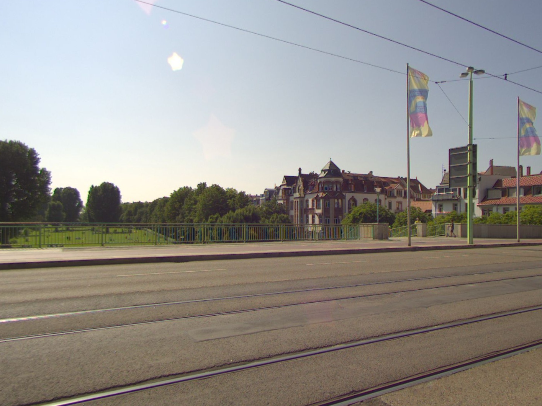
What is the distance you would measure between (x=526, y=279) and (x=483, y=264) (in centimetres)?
287

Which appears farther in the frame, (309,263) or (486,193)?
(486,193)

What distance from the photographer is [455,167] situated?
24.9 meters

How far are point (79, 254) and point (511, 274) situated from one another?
13165mm

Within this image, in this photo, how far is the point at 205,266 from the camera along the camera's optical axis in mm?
11385

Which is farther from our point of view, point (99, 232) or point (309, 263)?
point (99, 232)

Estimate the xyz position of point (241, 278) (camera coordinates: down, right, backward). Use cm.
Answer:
(176, -71, -904)

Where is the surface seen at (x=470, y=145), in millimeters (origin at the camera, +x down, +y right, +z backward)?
(-3507, 12772, -23921)

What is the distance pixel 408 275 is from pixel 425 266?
1688mm

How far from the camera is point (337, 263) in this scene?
12.2 m

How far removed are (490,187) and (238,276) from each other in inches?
2518

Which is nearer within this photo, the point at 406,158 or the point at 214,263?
the point at 214,263

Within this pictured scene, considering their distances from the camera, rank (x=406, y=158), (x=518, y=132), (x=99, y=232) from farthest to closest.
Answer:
(x=518, y=132) → (x=406, y=158) → (x=99, y=232)

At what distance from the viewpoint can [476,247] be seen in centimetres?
2039

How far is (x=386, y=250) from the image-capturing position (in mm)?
17905

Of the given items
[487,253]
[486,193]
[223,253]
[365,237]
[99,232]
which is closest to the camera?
[223,253]

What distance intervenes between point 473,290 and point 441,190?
220ft

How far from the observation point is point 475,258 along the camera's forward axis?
14.1m

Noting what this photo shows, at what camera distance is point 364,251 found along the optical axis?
1717 cm

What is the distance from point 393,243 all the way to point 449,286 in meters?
12.3

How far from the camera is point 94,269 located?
424 inches

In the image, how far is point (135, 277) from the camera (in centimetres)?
915

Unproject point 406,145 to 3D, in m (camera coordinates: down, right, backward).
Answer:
(-3.10, 7.66, -21.26)
